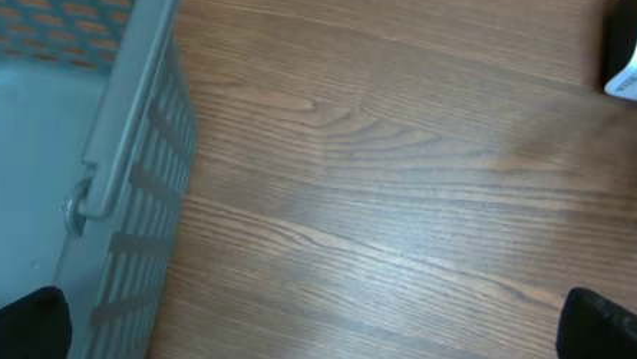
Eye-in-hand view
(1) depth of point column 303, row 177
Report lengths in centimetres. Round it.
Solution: Approx. 46 centimetres.
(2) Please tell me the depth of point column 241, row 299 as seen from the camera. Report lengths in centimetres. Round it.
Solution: Approx. 43 centimetres.
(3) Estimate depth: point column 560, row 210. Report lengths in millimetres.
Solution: Approx. 463 millimetres.
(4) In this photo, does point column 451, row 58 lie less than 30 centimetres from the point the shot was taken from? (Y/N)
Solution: N.
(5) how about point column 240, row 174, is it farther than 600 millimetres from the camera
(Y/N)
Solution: N.
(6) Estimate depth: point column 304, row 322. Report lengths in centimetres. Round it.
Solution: Approx. 43 centimetres.
